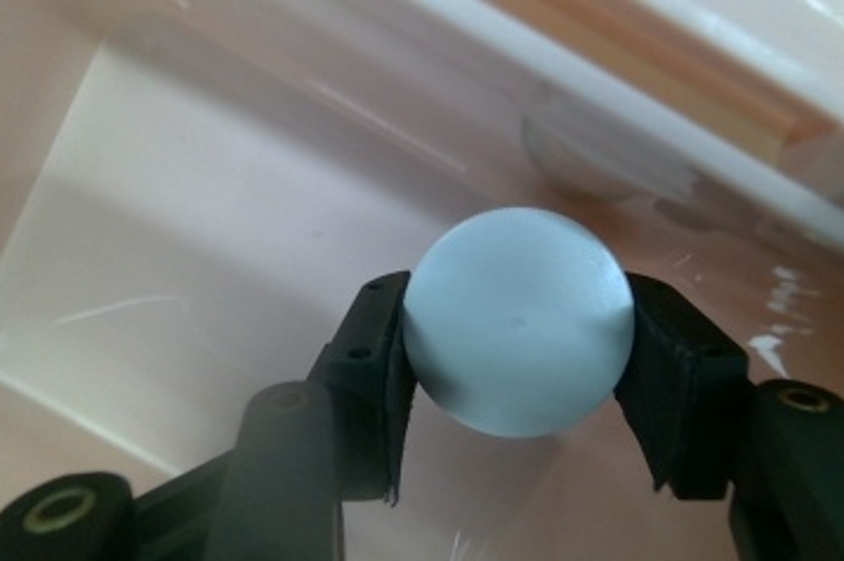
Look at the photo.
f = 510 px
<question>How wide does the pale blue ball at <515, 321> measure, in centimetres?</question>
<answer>Something like 3.9 centimetres.</answer>
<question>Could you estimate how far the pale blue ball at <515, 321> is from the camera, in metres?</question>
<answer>It's 0.086 metres away.</answer>
